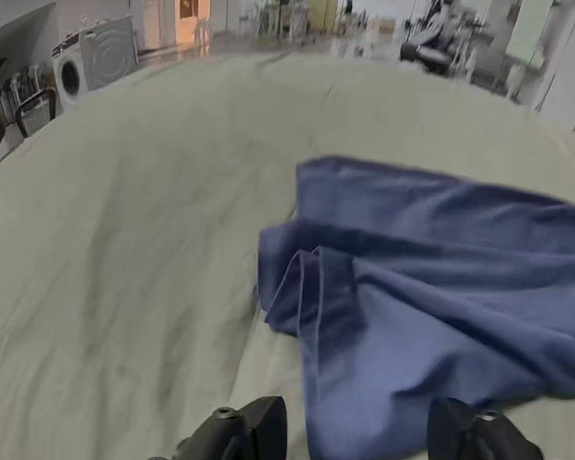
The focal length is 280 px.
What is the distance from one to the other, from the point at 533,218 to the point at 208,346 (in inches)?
12.27

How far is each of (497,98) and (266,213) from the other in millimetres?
895

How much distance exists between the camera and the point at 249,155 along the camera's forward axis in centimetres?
27.5

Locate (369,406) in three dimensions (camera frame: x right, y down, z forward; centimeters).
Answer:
(3.4, 8.0, 10.3)

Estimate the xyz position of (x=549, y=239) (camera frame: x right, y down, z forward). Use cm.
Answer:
(25.4, -0.3, 18.8)

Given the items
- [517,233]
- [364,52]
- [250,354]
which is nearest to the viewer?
[250,354]

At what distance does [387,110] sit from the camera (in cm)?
39.0

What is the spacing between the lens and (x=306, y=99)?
40.5 cm

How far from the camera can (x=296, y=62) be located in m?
0.631

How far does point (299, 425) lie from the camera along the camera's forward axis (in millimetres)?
104

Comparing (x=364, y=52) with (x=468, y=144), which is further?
(x=364, y=52)

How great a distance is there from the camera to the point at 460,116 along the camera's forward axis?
0.422 metres

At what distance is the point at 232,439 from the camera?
0.066m

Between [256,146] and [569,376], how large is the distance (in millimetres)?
335

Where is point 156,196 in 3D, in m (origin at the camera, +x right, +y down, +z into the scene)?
(-0.117, -0.032, 0.234)

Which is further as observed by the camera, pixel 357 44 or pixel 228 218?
pixel 357 44

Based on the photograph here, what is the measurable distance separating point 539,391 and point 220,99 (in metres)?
0.508

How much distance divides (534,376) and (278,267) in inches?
6.70

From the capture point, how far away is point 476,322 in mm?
123

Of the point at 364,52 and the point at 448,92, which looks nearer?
the point at 448,92

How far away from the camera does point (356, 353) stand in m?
0.127

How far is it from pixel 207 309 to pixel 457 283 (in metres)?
0.158

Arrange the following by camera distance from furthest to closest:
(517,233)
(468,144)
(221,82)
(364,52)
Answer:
(364,52) > (221,82) > (468,144) > (517,233)
